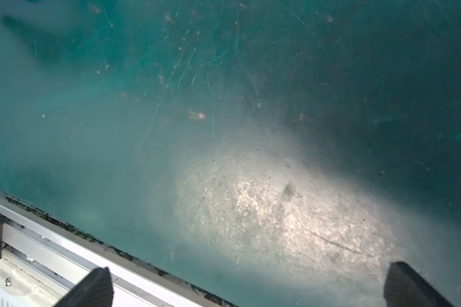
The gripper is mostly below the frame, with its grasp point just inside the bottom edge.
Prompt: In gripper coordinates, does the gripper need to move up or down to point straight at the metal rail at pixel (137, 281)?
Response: down

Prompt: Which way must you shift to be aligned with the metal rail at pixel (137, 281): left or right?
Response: left

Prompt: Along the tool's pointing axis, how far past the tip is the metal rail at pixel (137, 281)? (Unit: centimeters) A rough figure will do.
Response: 10 centimeters

